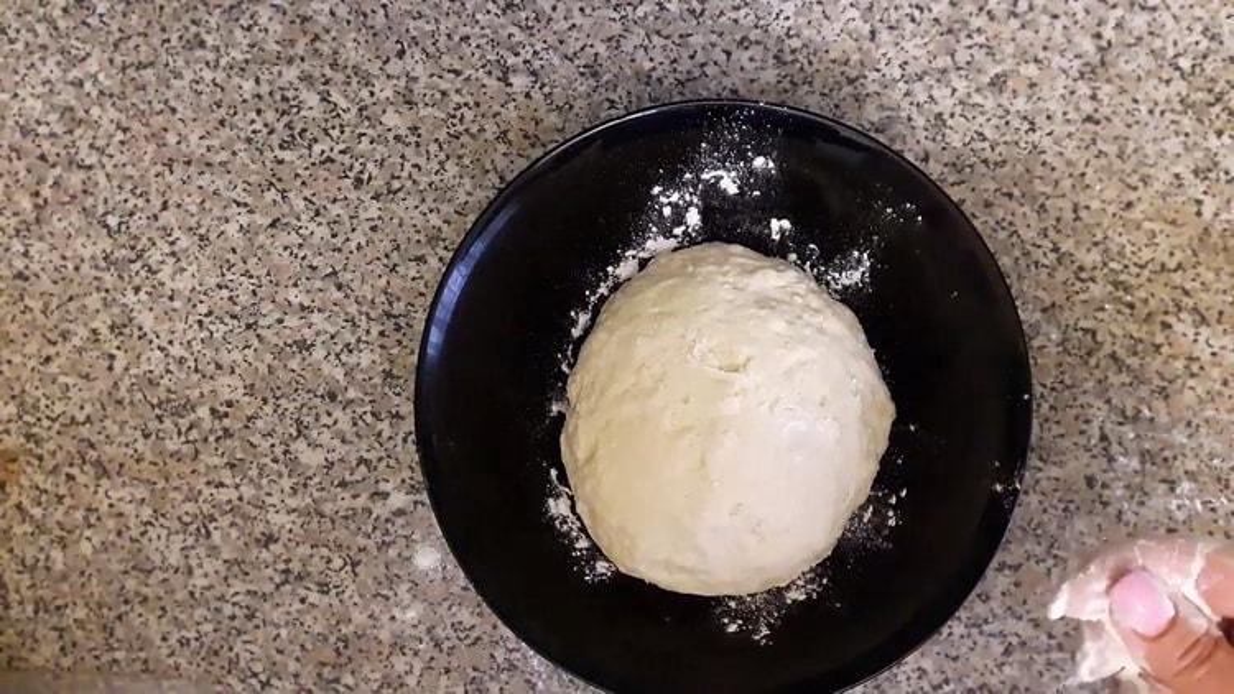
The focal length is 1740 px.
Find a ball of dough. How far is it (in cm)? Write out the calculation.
Position in the image: (723, 421)
Opposite edges: (690, 592), (756, 254)
Apparent size = √((756 − 690)² + (592 − 254)²) = 344 px
Physical size ≈ 11.8 cm
Distance = focal length × physical size / apparent size = 1740 × 11.8 / 344 = 59.7 cm
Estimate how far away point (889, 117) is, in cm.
66.9
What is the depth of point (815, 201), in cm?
63.0
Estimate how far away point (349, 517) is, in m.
0.678
